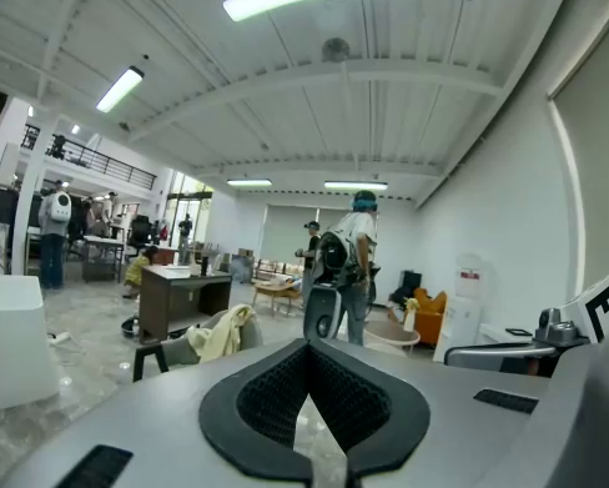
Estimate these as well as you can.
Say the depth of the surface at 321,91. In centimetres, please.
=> The depth is 175.9 centimetres.
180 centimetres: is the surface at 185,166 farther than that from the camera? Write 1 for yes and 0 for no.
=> 1
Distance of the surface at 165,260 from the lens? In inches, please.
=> Close to 136.9 inches.
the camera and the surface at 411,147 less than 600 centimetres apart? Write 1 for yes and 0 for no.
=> 1
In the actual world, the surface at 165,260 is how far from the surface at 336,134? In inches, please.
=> I'd say 159.4 inches.
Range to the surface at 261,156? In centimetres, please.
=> Close to 342.6 centimetres.
